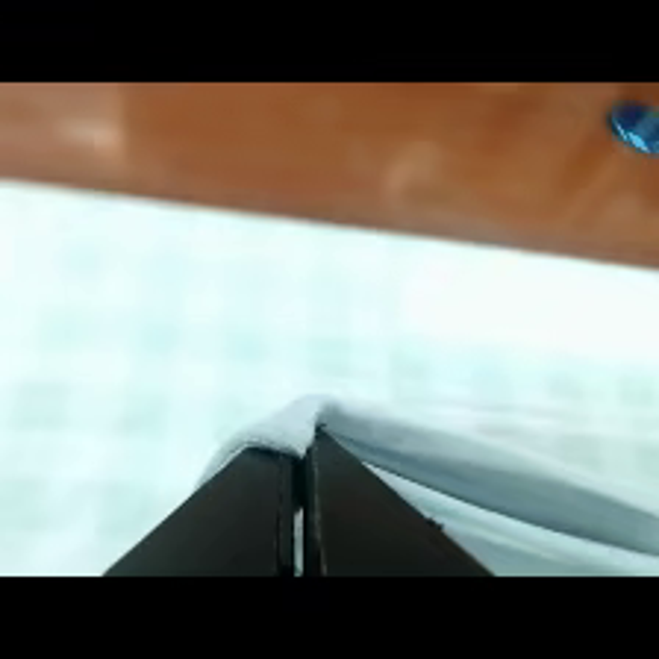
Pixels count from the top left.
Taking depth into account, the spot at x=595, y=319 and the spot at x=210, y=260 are 15.5 in apart.
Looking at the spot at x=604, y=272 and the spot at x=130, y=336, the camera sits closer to the spot at x=130, y=336.
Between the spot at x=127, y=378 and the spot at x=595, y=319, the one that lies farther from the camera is the spot at x=595, y=319.
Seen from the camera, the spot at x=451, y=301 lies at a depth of 27.4 in.
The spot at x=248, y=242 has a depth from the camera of 26.8 in.
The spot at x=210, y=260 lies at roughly 26.0 in from the camera.
